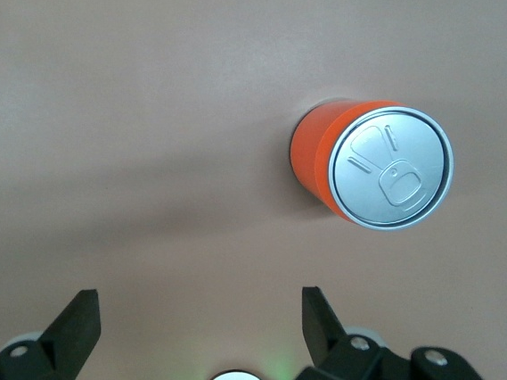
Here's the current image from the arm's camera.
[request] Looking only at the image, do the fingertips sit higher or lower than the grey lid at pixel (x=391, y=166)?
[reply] lower
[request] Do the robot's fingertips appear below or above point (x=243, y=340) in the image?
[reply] above
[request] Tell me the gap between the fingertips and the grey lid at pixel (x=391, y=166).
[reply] about 370 mm
